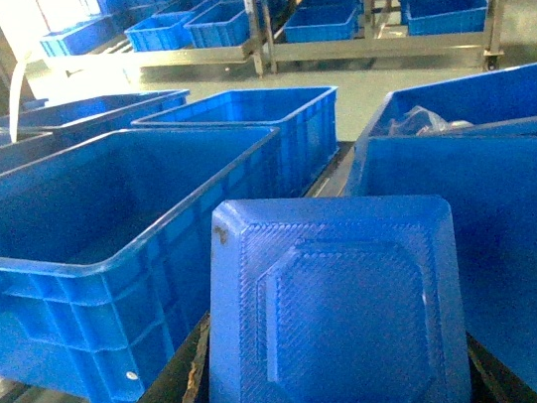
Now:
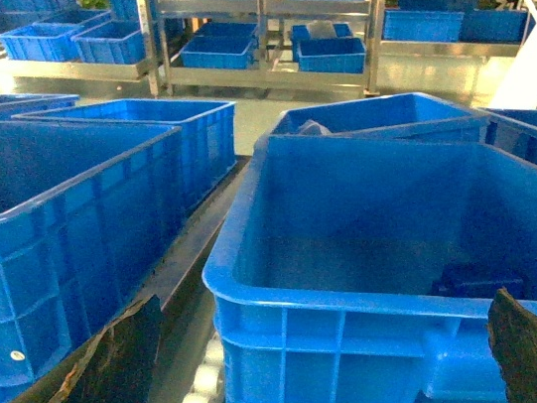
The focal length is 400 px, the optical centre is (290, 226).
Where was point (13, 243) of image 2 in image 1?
[123, 281]
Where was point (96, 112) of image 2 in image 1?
[204, 107]
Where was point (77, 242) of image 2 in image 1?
[180, 268]
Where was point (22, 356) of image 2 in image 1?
[135, 377]
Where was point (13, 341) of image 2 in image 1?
[127, 364]
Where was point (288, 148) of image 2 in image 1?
[391, 150]
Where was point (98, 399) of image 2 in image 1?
on the gripper
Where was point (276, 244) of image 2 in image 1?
hidden
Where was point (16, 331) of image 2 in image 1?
[129, 355]
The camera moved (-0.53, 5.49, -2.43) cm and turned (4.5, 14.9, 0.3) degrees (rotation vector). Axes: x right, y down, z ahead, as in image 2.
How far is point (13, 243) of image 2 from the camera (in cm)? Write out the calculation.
Match in image 1: (123, 281)
Lens distortion: small
With the camera's turn undone = (123, 281) rotated by (-4.5, -14.9, -0.3) degrees = (-21, 327)
Disparity in y = 327 - 243 = 84 px
Pixels from centre = 327 - 226 = 101 px
Depth = (focal length * move down - pixels from centre * move ahead) / disparity = (400 * 5.49 - 101 * (-2.43)) / 84 = (2196 - (-245.43)) / 84 = 2441.43 / 84 = 29.1 cm
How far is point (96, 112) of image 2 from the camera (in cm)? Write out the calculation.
Match in image 1: (204, 107)
Lens distortion: small
With the camera's turn undone = (204, 107) rotated by (-4.5, -14.9, -0.3) degrees = (88, 132)
Disparity in y = 132 - 112 = 20 px
Pixels from centre = 132 - 226 = -94 px
Depth = (focal length * move down - pixels from centre * move ahead) / disparity = (400 * 5.49 - (-94) * (-2.43)) / 20 = (2196 - 228.42) / 20 = 1967.58 / 20 = 98.4 cm
